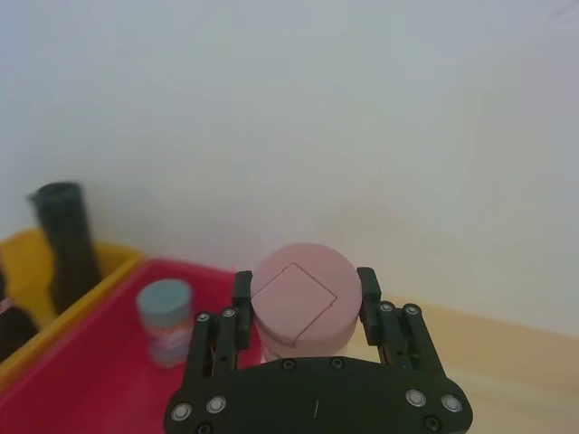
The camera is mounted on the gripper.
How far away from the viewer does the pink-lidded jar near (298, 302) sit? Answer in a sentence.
The depth of the pink-lidded jar near (298, 302) is 15.6 cm.
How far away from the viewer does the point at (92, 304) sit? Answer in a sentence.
The depth of the point at (92, 304) is 34.9 cm.
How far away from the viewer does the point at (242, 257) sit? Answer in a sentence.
The depth of the point at (242, 257) is 40.5 cm.
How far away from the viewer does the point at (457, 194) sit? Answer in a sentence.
The depth of the point at (457, 194) is 30.8 cm.
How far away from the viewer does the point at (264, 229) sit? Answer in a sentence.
The depth of the point at (264, 229) is 38.2 cm.
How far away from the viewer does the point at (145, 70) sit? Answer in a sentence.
The depth of the point at (145, 70) is 33.2 cm.
